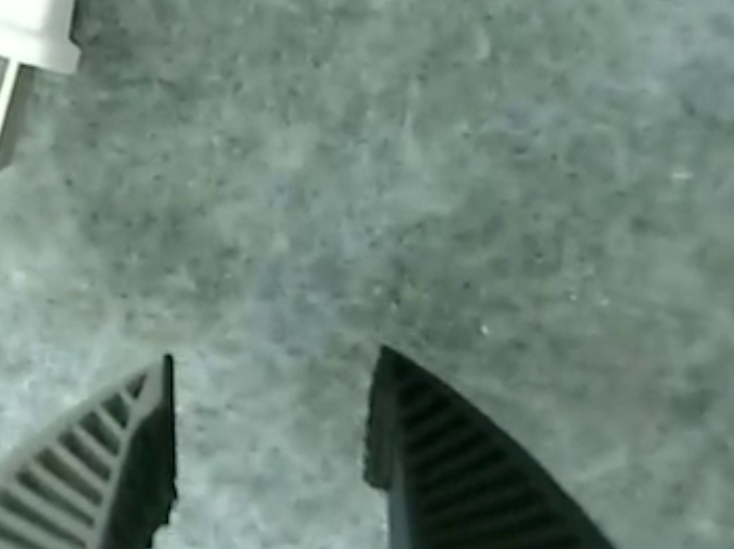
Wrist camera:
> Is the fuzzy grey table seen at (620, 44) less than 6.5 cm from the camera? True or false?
False
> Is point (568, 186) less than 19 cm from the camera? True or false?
True
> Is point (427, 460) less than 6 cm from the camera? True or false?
False
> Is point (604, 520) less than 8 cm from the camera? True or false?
False
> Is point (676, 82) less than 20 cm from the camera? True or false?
True
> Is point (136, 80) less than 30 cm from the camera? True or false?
True
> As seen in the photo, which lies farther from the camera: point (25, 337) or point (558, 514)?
Point (25, 337)
